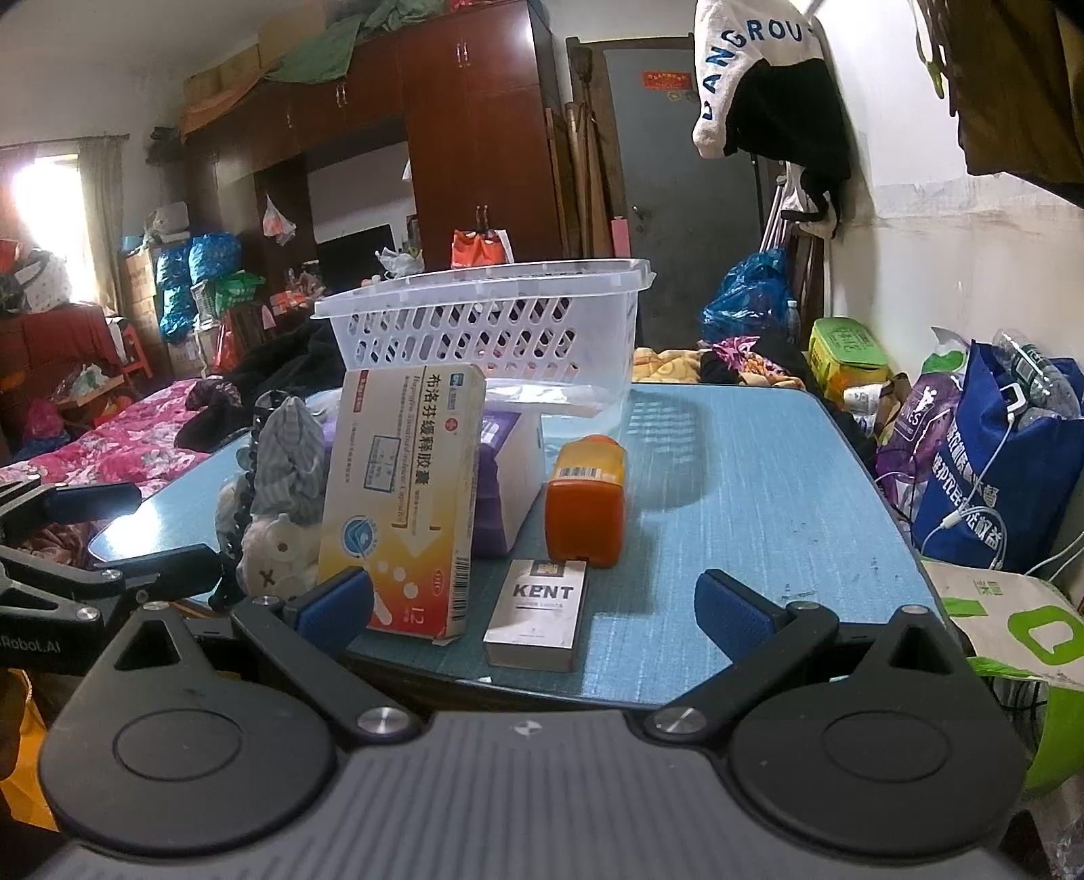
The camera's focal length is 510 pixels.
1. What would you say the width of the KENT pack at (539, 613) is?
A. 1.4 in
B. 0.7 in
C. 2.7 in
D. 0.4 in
A.
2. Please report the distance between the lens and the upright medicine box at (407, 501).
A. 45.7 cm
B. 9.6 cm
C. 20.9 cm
C.
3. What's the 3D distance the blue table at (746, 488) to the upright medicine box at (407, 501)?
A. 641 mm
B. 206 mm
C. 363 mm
B.
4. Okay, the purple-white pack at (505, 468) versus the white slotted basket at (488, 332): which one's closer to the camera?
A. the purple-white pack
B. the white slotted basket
A.
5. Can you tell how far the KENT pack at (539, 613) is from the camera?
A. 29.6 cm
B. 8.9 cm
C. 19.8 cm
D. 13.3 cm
C.
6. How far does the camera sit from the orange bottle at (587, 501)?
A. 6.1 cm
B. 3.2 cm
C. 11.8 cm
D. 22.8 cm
D.
